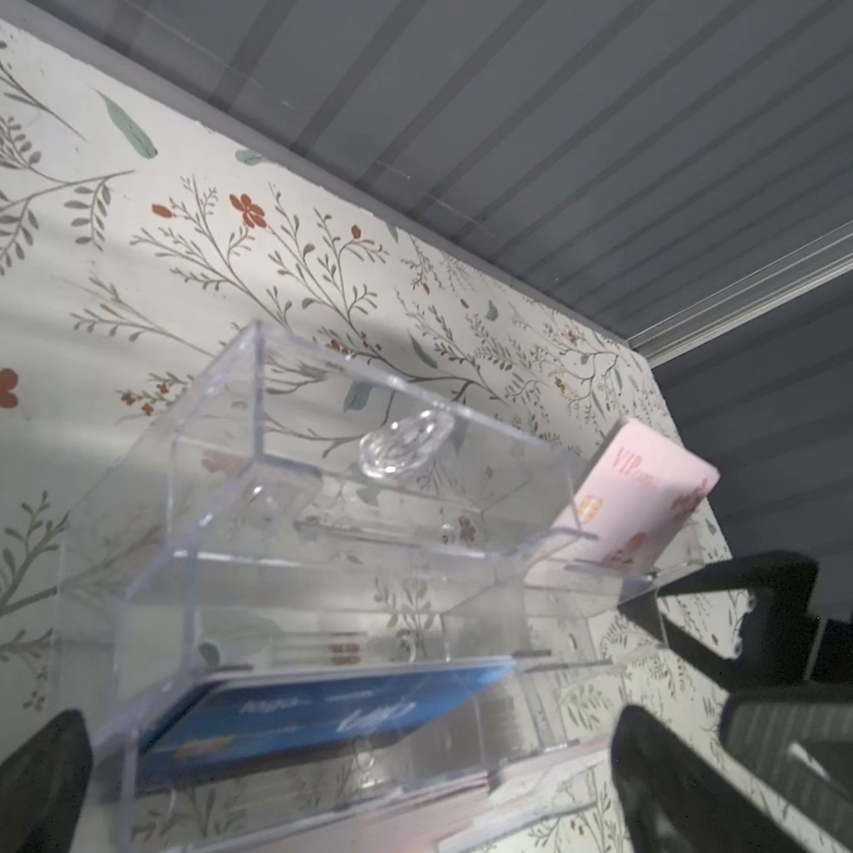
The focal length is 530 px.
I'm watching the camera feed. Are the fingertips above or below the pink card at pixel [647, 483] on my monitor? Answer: Below.
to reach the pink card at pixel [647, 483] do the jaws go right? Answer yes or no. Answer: Yes.
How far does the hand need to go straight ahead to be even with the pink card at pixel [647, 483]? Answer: 3.4 inches.
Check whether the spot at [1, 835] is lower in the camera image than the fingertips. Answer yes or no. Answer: Yes.
